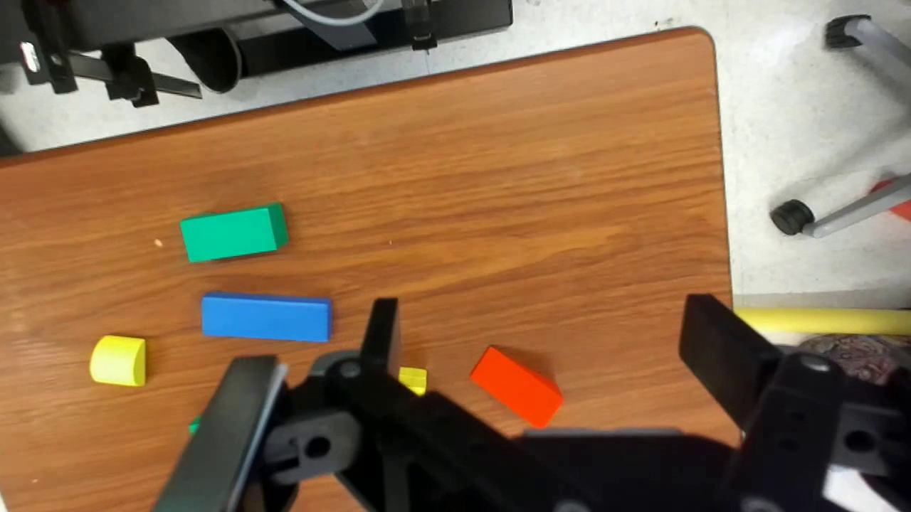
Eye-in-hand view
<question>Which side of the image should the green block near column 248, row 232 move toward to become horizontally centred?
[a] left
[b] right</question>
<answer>[b] right</answer>
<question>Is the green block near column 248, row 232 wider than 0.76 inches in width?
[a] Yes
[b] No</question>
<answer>[a] Yes</answer>
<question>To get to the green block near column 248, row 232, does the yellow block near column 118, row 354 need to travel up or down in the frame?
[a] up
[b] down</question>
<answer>[a] up</answer>
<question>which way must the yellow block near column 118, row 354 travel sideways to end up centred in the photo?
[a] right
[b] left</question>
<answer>[a] right</answer>
